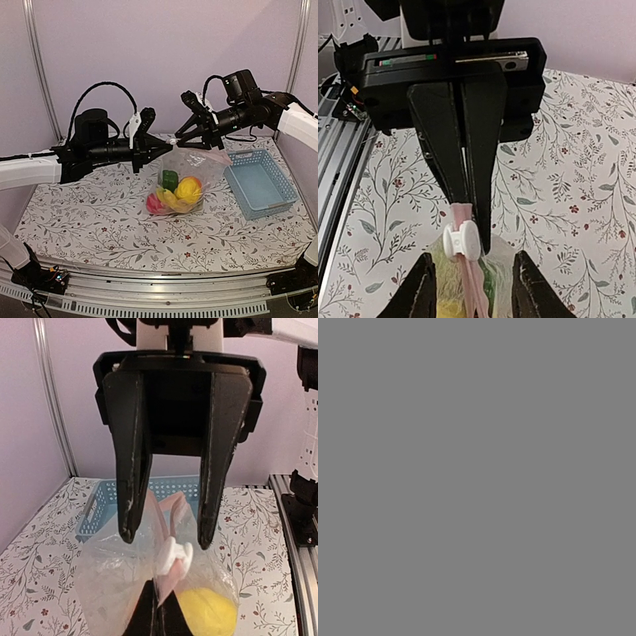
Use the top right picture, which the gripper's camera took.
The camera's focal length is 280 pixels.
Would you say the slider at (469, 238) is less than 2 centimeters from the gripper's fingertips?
yes
